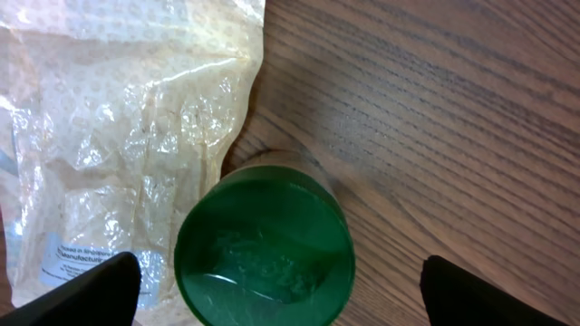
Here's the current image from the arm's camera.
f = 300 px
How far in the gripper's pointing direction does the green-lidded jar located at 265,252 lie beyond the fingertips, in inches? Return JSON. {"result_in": 0.3}
